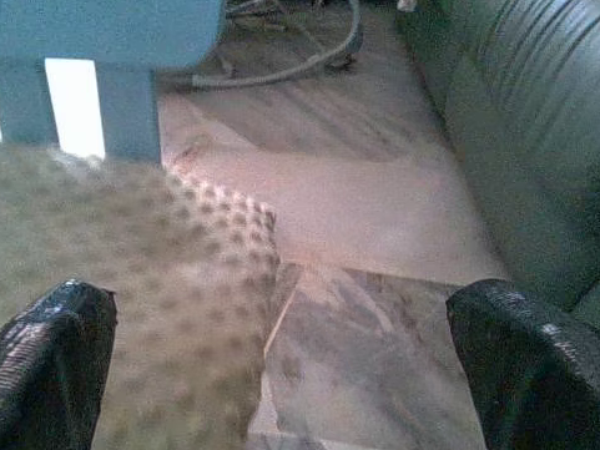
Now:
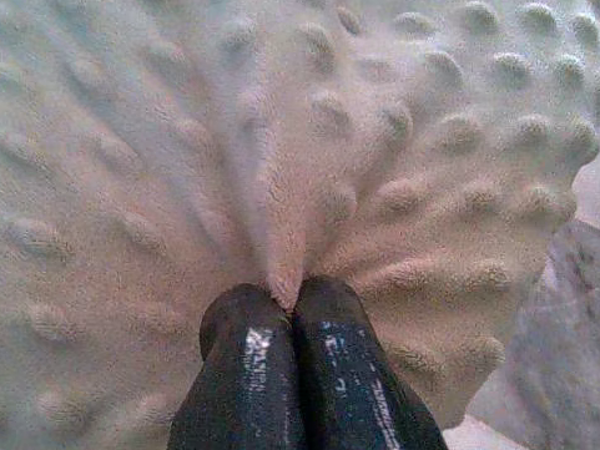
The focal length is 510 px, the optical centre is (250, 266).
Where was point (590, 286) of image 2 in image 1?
[415, 320]
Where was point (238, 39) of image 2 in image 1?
hidden
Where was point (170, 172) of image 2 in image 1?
hidden
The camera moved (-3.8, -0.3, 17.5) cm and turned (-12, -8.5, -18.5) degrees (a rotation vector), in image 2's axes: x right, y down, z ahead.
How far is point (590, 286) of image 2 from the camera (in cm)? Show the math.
Match in image 1: (415, 320)
Lens distortion: small
Corrected for the turn = (415, 320) rotated by (12, 8.5, 18.5) degrees = (490, 279)
Shift in x = 490 − 590 = -100 px
Pixels from centre = 490 − 250 = 240 px
Depth = (focal length × move right − pixels from centre × move ahead) / shift = (510 × (-3.8) − 240 × 17.5) / (-100) = (-1938 − 4200) / (-100) = -6138 / (-100) = 61.4 cm
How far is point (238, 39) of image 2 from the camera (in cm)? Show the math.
Match in image 1: hidden, so can't triangulate
Depth ≈ 11.3 cm
